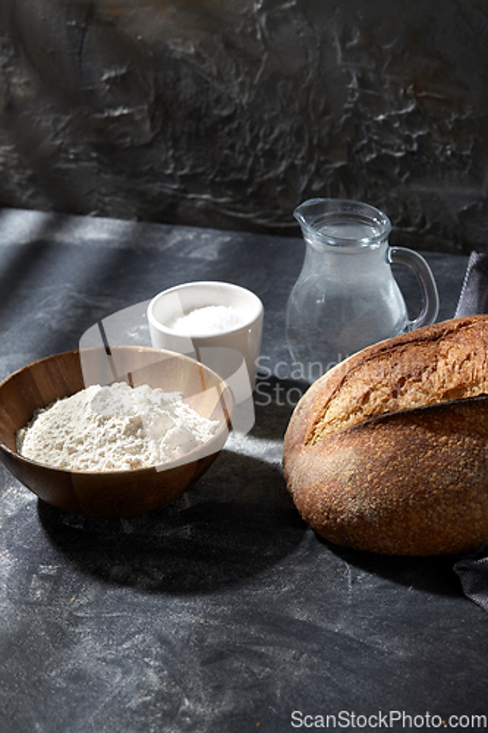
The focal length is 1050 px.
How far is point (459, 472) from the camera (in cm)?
70.5
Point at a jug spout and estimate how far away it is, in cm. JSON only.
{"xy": [342, 222], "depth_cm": 86.3}
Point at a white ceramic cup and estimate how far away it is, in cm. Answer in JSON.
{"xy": [216, 345], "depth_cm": 84.9}
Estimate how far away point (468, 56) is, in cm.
103.4
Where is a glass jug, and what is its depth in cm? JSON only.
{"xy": [349, 285], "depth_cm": 85.1}
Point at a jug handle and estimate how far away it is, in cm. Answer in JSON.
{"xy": [424, 282], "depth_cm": 85.3}
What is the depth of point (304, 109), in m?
1.114
